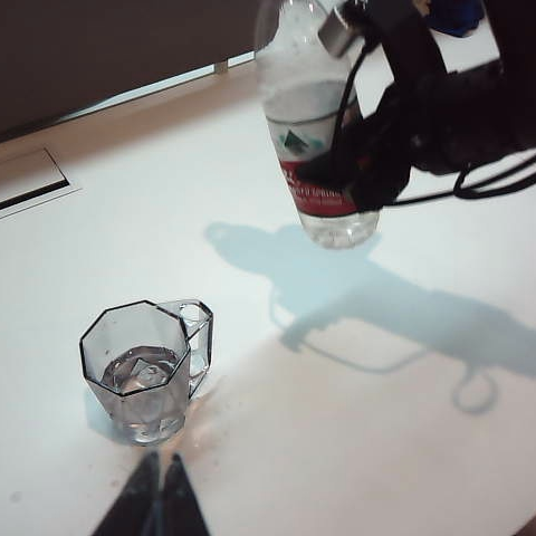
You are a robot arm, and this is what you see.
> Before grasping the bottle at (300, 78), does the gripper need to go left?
No.
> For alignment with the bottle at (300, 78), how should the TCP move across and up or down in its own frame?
Right 6.5cm, then up 2.7cm.
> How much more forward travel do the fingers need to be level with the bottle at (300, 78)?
29.0cm.
